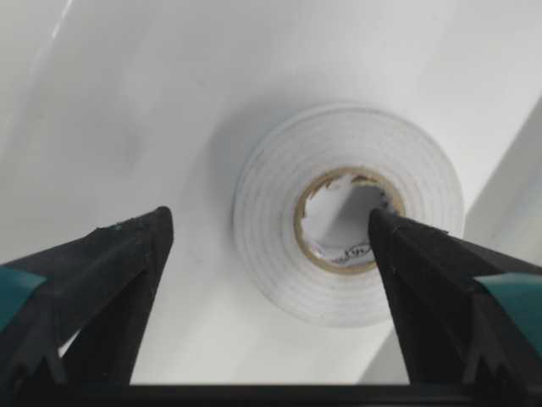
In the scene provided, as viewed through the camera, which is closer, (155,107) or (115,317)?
(115,317)

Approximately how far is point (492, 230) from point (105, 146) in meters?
0.142

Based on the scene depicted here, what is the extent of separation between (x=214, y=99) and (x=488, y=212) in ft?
0.348

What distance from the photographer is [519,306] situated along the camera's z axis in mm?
81

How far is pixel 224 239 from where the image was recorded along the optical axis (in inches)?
7.63

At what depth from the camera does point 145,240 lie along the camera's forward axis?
0.131 m

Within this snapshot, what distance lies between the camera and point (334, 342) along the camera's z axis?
8.05 inches

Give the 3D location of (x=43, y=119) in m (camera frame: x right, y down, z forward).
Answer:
(-0.074, -0.027, 0.183)

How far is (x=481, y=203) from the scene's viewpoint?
19.4cm

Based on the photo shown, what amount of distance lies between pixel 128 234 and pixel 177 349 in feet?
0.304

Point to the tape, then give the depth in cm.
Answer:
(349, 214), 19.3 cm

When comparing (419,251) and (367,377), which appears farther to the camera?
(367,377)

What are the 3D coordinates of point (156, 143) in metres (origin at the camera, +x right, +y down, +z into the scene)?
(-0.037, -0.019, 0.186)

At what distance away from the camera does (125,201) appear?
19.0 cm

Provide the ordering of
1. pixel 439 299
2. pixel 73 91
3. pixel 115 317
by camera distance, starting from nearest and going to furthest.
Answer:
pixel 439 299 → pixel 115 317 → pixel 73 91

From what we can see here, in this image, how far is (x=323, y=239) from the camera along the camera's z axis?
195 millimetres

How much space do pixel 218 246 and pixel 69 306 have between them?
0.109m

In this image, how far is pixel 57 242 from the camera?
0.192m
